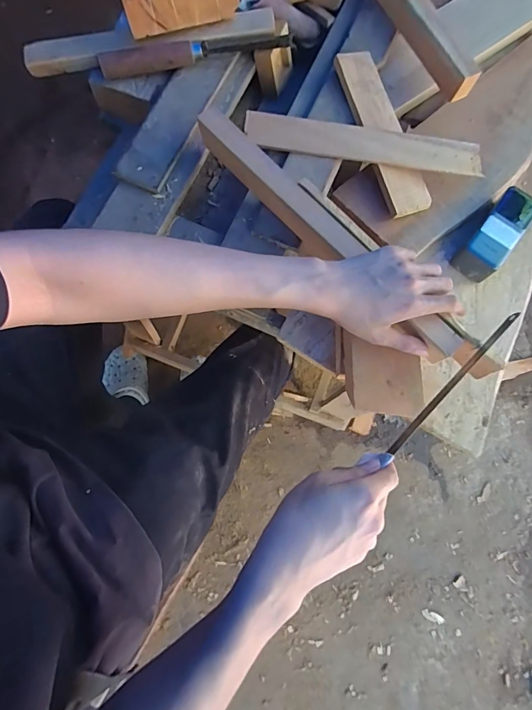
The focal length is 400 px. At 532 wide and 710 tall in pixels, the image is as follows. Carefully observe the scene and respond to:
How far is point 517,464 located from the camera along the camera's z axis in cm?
115.7

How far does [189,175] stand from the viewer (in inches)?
21.23

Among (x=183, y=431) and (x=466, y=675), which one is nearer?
(x=183, y=431)

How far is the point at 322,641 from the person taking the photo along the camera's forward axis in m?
1.049

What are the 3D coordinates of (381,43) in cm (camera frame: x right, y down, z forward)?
(17.3, -46.5, 59.0)

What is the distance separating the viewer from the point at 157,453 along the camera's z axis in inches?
19.63

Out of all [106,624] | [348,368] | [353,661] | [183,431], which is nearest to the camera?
[106,624]

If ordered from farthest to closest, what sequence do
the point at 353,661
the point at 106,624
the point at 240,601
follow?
the point at 353,661 → the point at 106,624 → the point at 240,601

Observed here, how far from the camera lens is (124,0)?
49.0 centimetres

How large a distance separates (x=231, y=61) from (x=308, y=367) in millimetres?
769

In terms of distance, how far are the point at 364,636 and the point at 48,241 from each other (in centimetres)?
117.6

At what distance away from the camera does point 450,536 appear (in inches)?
43.60

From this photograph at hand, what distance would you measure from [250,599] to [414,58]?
757mm

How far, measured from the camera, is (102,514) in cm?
44.7

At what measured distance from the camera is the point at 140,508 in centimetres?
47.8

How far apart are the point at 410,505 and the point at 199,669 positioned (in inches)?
36.93

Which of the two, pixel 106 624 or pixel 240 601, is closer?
pixel 240 601

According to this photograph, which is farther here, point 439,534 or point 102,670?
point 439,534

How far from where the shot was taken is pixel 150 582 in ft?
1.466

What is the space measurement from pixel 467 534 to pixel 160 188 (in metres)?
1.146

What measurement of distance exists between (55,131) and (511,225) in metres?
1.376

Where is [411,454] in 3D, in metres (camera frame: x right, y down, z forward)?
(0.413, 0.279, 1.146)

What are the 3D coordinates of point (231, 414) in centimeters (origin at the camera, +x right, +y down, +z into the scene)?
(-4.7, 8.1, 56.3)
